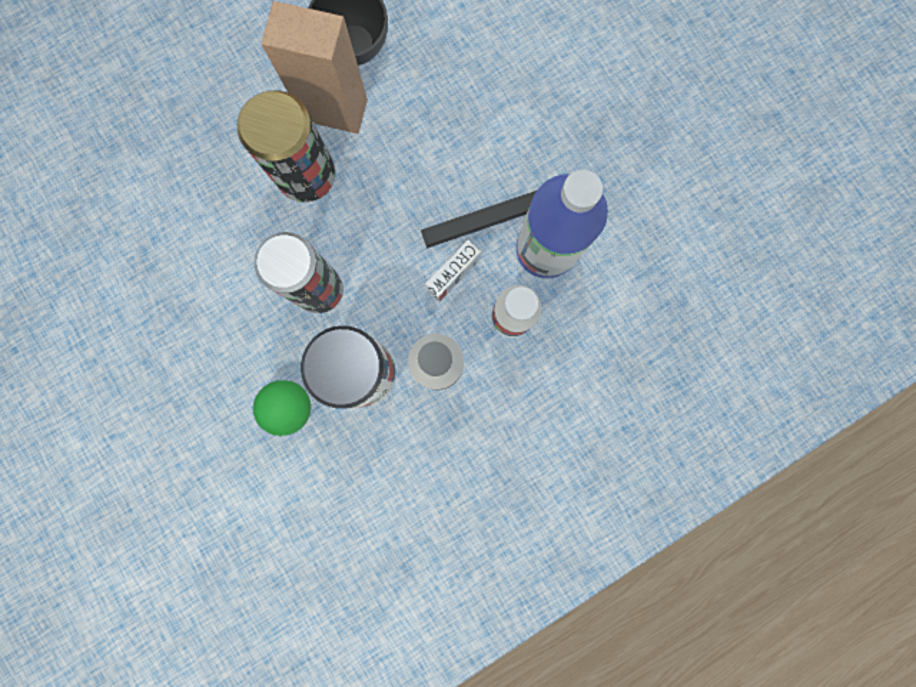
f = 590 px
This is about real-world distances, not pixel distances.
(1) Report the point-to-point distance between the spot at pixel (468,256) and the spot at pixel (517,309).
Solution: 9 centimeters
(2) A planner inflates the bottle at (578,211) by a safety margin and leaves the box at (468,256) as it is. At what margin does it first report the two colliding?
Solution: 4 centimeters
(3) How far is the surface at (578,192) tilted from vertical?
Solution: 90°
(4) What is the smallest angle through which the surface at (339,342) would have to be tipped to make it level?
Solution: 0°
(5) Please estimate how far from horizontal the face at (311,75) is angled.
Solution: 90°
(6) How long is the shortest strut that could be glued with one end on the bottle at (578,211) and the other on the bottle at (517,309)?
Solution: 3 centimeters
